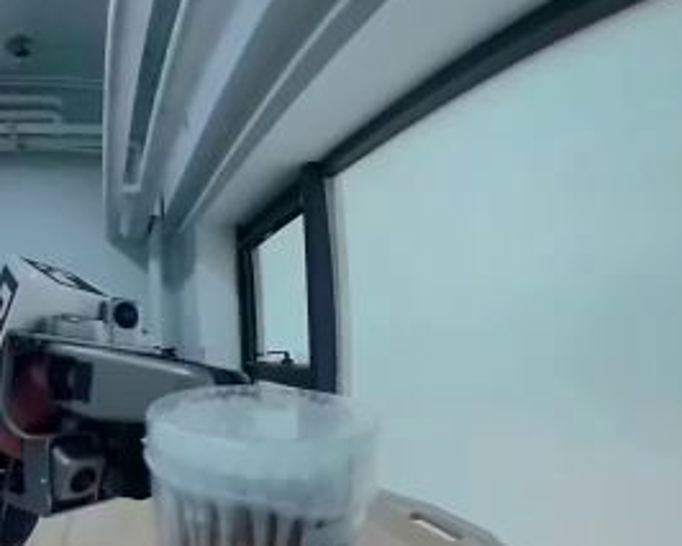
am i right that point (585, 539) is further from camera than point (434, 352)
Return a boolean.
false
Please tell me the depth of point (206, 306) as seen from the camera. (in cm)
roughly 217.0 centimeters
How far off is the container at (255, 534) from point (467, 242)? (in cm)
roughly 108.3 centimeters
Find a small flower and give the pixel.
not in the image
